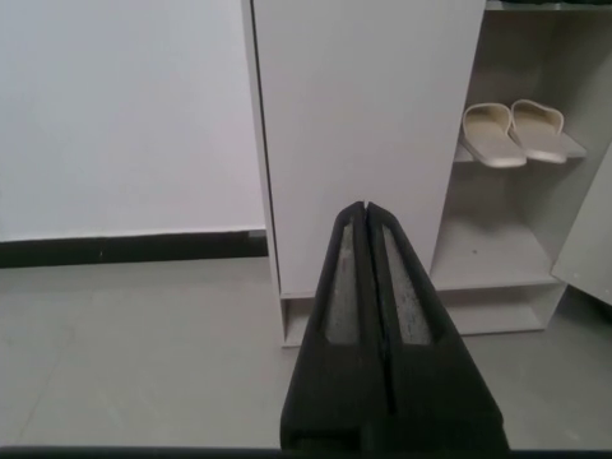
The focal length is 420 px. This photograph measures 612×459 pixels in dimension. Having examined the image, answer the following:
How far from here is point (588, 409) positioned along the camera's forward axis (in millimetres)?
556

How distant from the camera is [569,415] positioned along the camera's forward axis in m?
0.553

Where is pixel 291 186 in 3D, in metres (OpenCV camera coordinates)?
(-0.015, -0.046, 0.456)

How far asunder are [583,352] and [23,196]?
0.934 metres

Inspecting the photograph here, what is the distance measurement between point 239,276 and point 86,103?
358mm

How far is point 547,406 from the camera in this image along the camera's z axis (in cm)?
56.4

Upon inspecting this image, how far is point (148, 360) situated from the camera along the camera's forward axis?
0.650 metres

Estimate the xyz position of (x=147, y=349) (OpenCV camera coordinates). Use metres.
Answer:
(-0.244, 0.187, 0.664)

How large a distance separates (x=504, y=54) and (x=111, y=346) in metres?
0.744

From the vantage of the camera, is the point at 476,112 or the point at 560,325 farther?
the point at 560,325

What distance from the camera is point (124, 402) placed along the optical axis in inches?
23.62

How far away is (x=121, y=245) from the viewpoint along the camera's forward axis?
30.40 inches

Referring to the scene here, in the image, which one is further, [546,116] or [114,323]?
[114,323]

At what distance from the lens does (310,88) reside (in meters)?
0.394

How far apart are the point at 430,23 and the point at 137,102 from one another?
17.51 inches

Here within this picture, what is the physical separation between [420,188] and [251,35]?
23.8 centimetres

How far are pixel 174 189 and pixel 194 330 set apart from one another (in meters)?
0.236

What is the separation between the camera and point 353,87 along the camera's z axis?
15.59 inches

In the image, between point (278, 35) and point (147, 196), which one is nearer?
point (278, 35)

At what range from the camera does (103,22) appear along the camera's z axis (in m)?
0.571

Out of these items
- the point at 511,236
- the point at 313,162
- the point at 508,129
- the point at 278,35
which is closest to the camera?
the point at 278,35

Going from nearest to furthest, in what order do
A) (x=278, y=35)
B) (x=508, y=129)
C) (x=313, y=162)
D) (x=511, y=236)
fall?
(x=278, y=35) → (x=313, y=162) → (x=508, y=129) → (x=511, y=236)

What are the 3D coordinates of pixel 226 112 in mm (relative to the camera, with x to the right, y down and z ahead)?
(-119, -176, 645)
